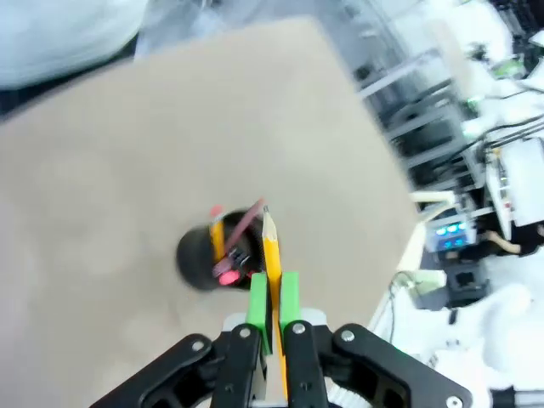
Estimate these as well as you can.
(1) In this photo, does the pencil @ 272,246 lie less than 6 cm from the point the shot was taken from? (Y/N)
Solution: N
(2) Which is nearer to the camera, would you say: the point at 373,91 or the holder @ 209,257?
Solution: The holder @ 209,257 is nearer the lens.
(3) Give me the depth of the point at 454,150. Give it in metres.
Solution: Around 2.009 m.
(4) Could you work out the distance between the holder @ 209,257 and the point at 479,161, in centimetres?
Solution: Roughly 244.8 cm.
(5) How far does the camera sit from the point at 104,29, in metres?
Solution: That's 0.385 m.
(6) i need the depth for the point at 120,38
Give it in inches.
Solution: I'd estimate 17.5 in.
